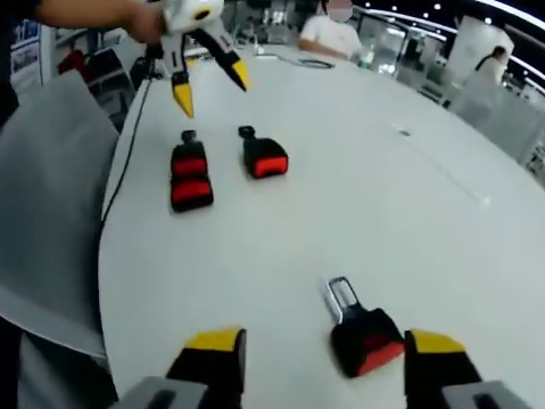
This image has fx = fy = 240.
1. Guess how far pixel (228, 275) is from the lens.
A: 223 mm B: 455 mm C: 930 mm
A
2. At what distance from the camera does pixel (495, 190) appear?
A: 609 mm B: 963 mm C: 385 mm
C
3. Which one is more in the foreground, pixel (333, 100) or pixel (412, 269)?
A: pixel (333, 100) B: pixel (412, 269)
B
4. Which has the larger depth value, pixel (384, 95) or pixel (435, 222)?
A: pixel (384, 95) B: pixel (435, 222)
A
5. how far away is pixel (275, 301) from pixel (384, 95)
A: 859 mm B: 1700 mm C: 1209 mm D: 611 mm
A
